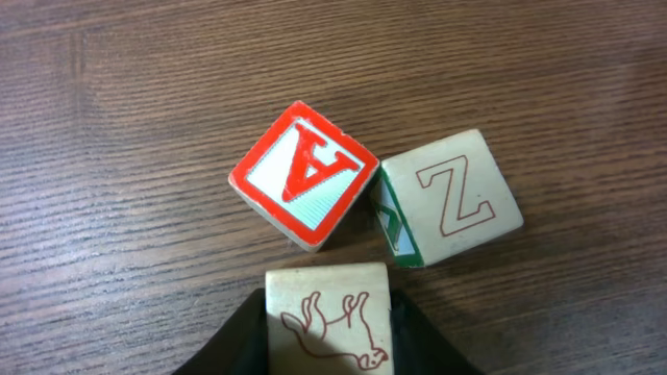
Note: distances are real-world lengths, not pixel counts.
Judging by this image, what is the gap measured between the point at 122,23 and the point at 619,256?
20.5cm

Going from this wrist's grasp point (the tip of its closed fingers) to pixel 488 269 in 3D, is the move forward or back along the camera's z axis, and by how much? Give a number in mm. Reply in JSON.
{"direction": "forward", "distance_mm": 21}

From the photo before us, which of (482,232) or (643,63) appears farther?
(643,63)

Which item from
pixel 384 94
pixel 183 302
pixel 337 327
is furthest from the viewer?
pixel 384 94

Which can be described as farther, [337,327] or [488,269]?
[488,269]

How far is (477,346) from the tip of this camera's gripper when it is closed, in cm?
5.3

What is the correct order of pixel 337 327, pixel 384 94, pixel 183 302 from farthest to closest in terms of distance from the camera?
1. pixel 384 94
2. pixel 183 302
3. pixel 337 327

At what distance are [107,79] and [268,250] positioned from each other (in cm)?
8.8

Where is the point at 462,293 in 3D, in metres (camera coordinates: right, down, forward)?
(0.043, 0.035, 0.114)

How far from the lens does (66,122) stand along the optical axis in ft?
0.393

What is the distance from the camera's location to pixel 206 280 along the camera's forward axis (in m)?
0.110

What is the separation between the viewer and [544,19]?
0.143m

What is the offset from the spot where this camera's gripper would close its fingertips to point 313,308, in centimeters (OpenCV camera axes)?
(-0.5, -0.4, -1.2)

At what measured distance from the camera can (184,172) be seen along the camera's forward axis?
0.118 meters

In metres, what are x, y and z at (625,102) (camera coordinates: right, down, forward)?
(0.117, -0.035, 0.135)

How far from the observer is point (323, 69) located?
131 millimetres

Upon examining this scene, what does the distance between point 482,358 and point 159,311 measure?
0.105m

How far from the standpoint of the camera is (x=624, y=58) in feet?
0.461

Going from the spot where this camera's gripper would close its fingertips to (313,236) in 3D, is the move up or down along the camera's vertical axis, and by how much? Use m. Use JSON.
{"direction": "up", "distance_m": 0.022}

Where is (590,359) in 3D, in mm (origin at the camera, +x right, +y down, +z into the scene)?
(84, 57, 111)

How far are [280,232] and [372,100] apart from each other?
0.197ft

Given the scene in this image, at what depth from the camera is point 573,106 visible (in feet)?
0.438

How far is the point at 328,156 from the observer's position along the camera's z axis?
0.297ft

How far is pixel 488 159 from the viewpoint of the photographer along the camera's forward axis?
93 mm

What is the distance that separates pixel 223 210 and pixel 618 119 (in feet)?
0.512

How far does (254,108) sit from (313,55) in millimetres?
32
